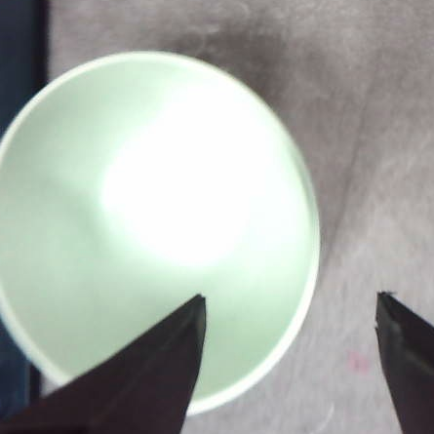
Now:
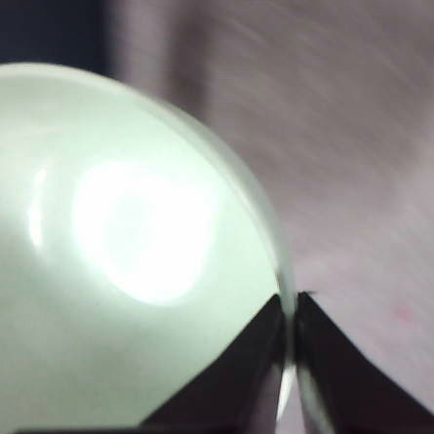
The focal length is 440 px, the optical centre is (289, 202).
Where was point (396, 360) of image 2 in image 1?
[358, 418]
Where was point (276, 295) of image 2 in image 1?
on the gripper
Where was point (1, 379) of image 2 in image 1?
out of view
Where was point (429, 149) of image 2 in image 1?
[361, 168]
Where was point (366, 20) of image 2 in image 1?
[278, 42]
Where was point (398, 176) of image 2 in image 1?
[332, 200]
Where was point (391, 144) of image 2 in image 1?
[320, 166]
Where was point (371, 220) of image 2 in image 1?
hidden
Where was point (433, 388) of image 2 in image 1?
out of view
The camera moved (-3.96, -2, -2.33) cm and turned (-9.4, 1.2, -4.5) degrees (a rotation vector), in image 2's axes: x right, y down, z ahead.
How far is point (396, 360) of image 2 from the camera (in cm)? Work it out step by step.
In image 1: (358, 418)
Lens distortion: small
With the camera's turn undone = (358, 418) rotated by (9.4, -1.2, 4.5) degrees = (331, 338)
Shift in x = 331 - 396 = -65 px
Pixels from centre = 331 - 289 = 42 px
Depth = (focal length * move right - pixels from centre * move ahead) / shift = (440 * (-3.96) - 42 * (-2.33)) / (-65) = (-1742.4 - (-97.86)) / (-65) = -1644.54 / (-65) = 25.3 cm
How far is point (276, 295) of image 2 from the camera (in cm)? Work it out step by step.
In image 1: it moves with the camera, so can't triangulate
Depth by eye ~ 12.2 cm
